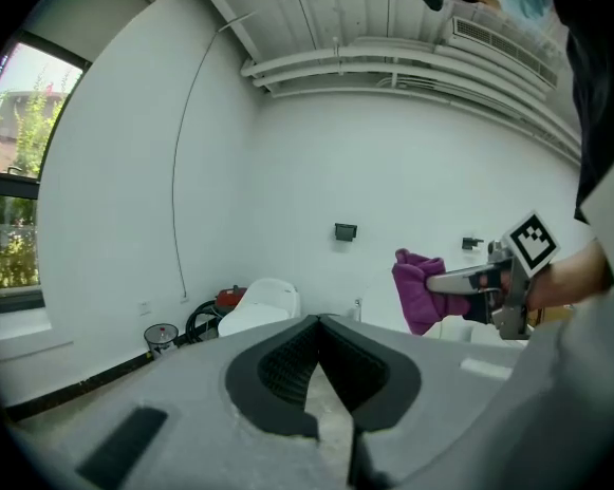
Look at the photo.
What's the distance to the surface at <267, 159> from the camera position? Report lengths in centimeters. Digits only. 147.5
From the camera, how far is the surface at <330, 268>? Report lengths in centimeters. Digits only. 135.7
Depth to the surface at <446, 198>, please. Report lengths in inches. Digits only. 41.9
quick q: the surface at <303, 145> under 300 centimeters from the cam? Yes.
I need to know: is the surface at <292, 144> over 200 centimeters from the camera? No.
